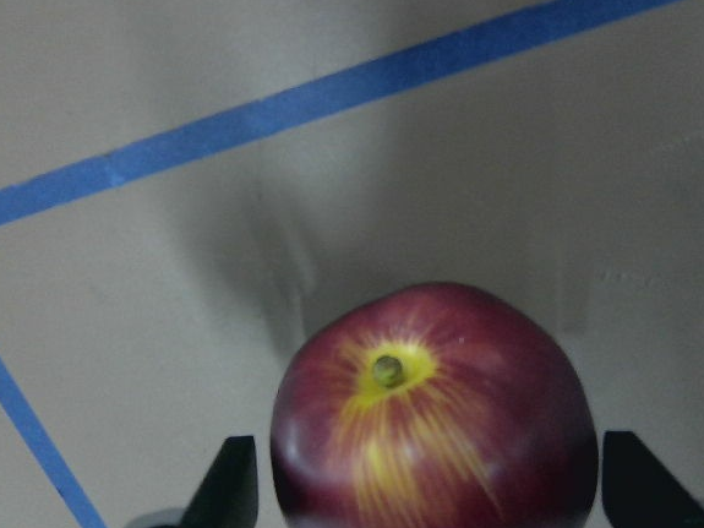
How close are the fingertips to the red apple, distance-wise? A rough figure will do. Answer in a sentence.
The gap from the gripper tips to the red apple is around 4 centimeters.

